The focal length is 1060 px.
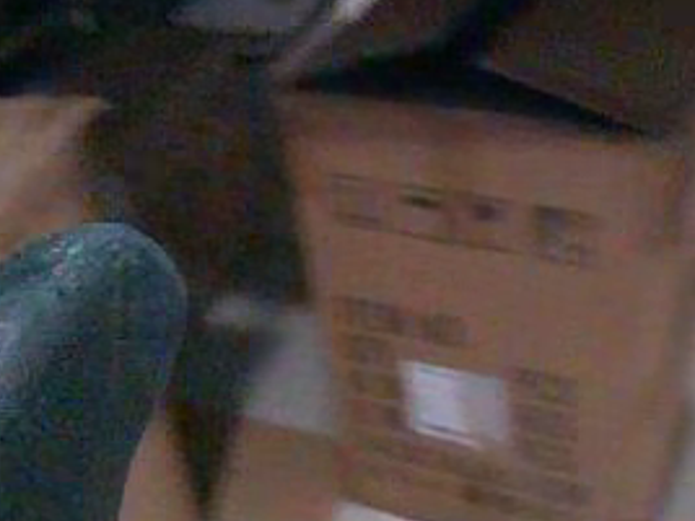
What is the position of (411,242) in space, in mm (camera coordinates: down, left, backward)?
(-15, -53, -874)

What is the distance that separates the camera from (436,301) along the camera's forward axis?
0.896 metres

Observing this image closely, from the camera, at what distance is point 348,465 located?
106.4cm

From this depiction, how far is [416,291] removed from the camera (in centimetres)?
90.0

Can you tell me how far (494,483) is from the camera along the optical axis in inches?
39.02

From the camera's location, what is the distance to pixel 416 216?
0.859 meters

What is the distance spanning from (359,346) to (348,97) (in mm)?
245

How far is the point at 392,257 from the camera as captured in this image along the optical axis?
2.920ft

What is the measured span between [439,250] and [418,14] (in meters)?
0.192

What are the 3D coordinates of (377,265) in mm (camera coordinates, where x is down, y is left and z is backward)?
(4, -26, -900)

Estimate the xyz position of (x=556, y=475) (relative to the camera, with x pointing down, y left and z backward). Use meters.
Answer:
(0.192, -0.188, -0.951)

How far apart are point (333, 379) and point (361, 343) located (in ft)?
0.197

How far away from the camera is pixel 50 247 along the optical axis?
9.0 cm

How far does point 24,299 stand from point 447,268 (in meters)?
0.798

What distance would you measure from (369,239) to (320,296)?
88 mm

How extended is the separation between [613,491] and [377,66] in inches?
16.80

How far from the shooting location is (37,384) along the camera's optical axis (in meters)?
0.076

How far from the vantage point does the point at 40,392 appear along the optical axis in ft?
0.247
